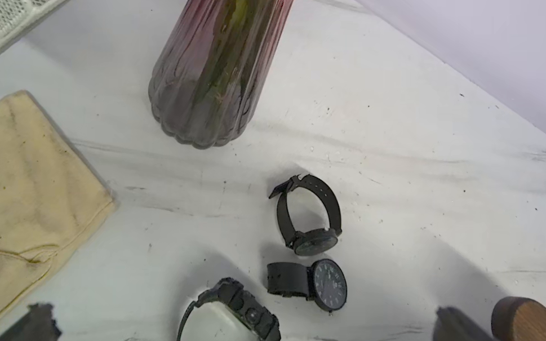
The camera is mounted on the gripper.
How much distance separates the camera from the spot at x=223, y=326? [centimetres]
31.8
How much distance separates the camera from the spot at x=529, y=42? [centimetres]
55.8
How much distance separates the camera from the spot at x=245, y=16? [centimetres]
24.1
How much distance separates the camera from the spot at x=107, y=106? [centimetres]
33.9
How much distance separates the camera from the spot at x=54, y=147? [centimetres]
29.7
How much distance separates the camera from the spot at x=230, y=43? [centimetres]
25.9
